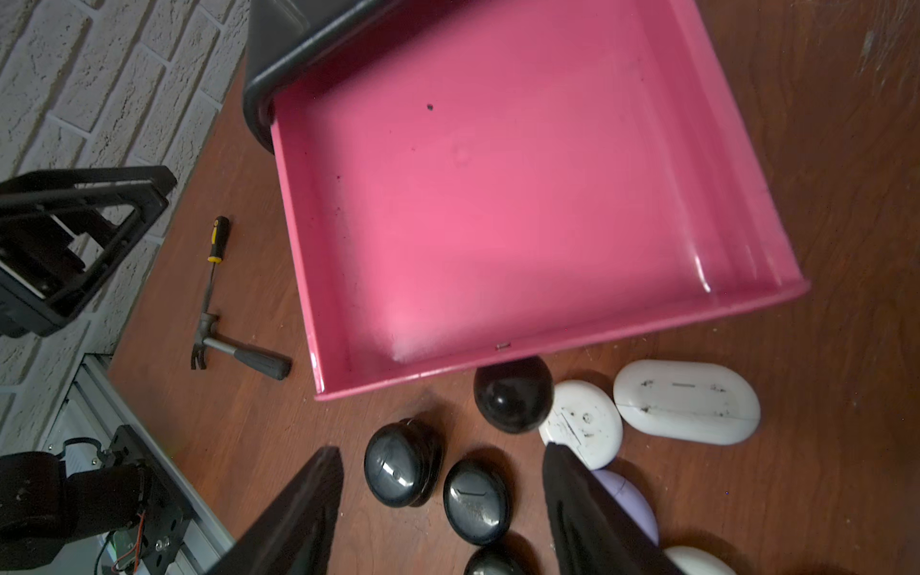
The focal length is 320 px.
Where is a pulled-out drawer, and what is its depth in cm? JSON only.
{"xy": [497, 200], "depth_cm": 14.3}
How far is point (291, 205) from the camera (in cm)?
15.3
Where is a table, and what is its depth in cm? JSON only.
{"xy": [820, 149], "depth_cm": 19.6}
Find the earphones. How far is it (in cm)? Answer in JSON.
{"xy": [580, 422], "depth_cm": 19.8}
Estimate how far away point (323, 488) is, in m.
0.077
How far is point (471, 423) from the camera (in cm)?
25.0
